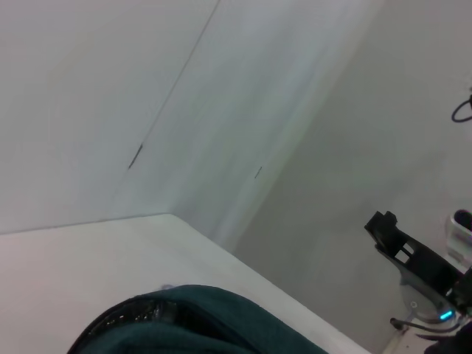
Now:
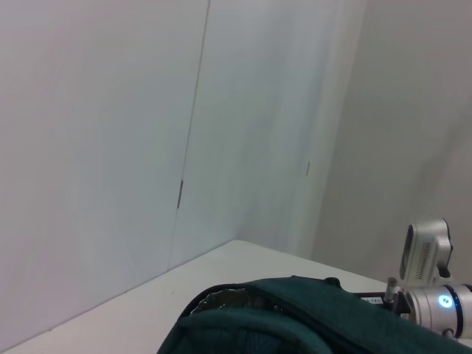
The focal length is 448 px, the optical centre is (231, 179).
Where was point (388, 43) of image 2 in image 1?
[366, 84]
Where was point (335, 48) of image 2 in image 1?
[320, 72]
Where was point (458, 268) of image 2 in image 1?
[355, 303]
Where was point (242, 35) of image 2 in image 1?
[241, 32]
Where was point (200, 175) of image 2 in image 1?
[160, 145]
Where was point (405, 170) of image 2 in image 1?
[341, 203]
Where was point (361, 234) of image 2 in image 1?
[284, 246]
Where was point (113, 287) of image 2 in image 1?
[45, 220]
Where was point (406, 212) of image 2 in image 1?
[329, 239]
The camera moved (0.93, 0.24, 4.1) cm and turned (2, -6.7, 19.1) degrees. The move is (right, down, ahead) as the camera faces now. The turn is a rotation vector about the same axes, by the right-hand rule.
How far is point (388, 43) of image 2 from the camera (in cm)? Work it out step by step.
Same point in image 1: (366, 84)
Lens distortion: small
With the camera's turn undone = (366, 84) rotated by (-2, 6.7, -19.1) degrees = (385, 48)
Parallax in y = 48 − 43 = 5 px, too small to triangulate
Depth by eye ≈ 148.8 cm
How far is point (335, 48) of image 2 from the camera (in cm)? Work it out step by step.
Same point in image 1: (320, 72)
Lens distortion: small
With the camera's turn undone = (320, 72) rotated by (-2, 6.7, -19.1) degrees = (335, 53)
Parallax in y = 53 − 48 = 5 px, too small to triangulate
Depth by eye ≈ 126.0 cm
